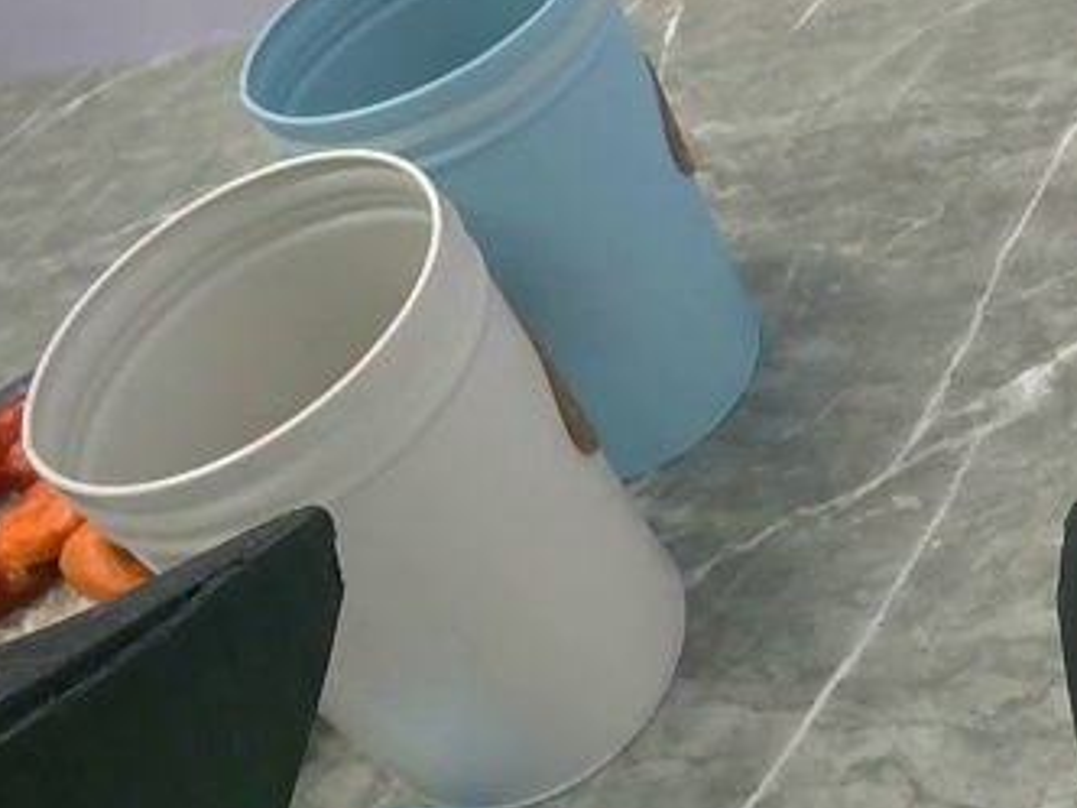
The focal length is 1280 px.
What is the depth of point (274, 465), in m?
0.252
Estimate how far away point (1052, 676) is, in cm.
33.2
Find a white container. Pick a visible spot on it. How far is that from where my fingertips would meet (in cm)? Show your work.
Where the fingertips would meet: pixel (688, 544), depth ~ 14.9 cm
White container: pixel (309, 342), depth ~ 34.7 cm
Forward = object depth - fingertip depth = 34.7 - 14.9 = 19.8 cm
Right of the fingertips ~ -11.0 cm
Down from the fingertips ~ -3.0 cm
Total distance = sqrt(forward**2 + right**2 + down**2) = sqrt(19.8**2 + (-11.0)**2 + (-3.0)**2) = 22.8 cm
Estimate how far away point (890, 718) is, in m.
0.338
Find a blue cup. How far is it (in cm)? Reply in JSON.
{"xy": [605, 254], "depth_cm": 37.3}
